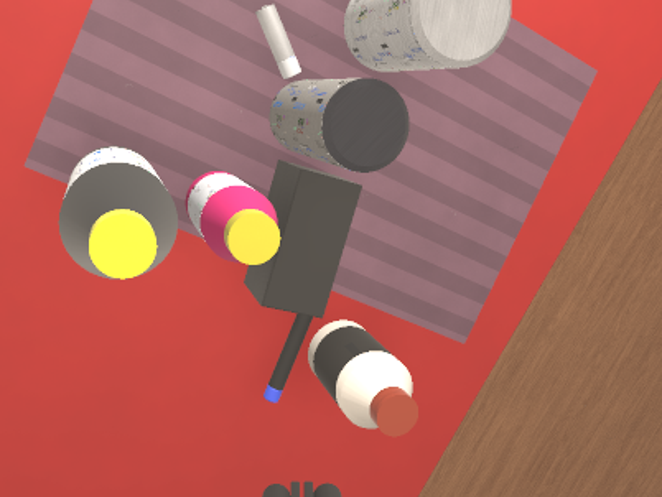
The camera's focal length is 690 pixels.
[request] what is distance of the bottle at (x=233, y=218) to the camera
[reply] about 386 mm
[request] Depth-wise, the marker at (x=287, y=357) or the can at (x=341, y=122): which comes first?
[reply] the can
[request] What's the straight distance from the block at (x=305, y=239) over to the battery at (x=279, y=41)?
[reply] about 140 mm
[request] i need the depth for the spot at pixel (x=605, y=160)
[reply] about 606 mm
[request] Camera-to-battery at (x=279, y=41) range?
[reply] about 478 mm
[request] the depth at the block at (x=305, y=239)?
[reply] about 465 mm
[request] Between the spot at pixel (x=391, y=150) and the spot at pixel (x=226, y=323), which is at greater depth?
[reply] the spot at pixel (x=226, y=323)
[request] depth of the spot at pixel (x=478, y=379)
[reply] about 615 mm
